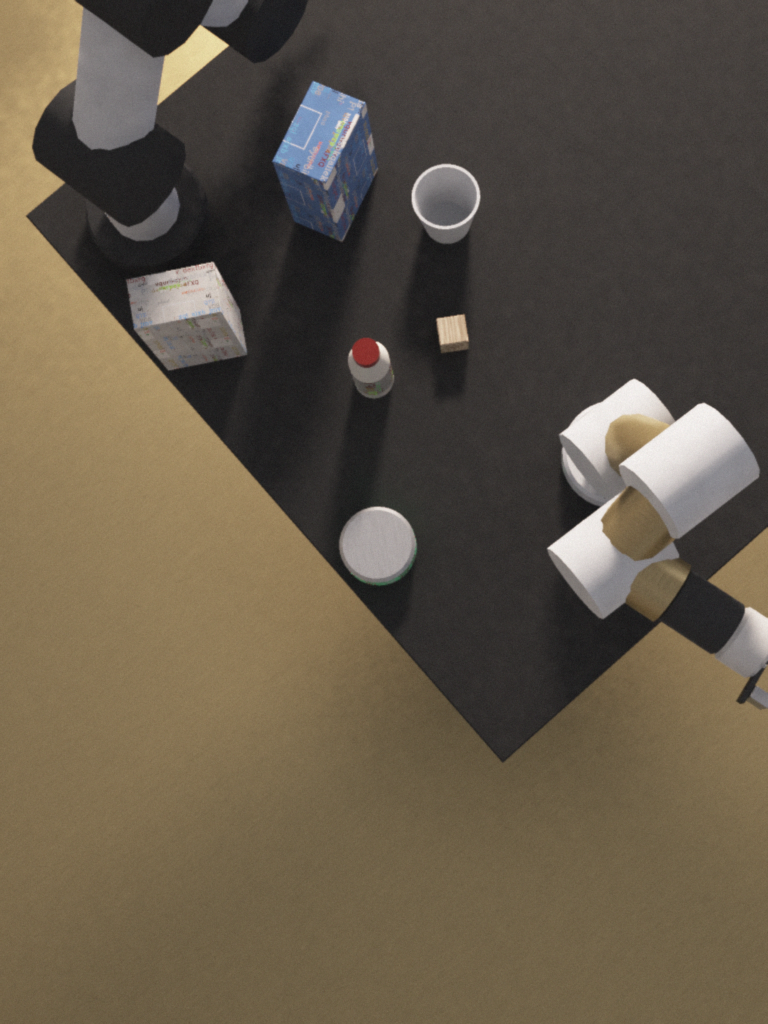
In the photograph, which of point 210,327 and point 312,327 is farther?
point 312,327

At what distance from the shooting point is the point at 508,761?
2.395 m

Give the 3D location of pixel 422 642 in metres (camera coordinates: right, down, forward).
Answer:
(0.043, 0.146, 1.571)

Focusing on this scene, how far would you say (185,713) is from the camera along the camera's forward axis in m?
2.448

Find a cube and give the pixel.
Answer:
(452,333)

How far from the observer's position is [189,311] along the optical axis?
58.36 inches

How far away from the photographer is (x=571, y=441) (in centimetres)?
147.0

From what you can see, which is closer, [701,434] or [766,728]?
[701,434]

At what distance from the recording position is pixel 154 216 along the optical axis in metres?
1.584

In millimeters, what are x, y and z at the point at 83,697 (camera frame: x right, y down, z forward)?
(-528, 326, 2465)

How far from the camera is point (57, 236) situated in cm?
168.3

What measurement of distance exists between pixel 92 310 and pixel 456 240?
1.131 m

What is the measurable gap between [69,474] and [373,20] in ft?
3.715

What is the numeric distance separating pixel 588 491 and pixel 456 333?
23.4 centimetres

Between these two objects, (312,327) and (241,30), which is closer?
(241,30)

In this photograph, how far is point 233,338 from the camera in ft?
5.161

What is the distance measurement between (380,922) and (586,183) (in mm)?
1318

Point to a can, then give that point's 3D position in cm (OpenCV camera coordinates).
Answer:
(378, 546), at (-0.6, 3.8, 155.7)

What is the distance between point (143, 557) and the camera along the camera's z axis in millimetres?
2499
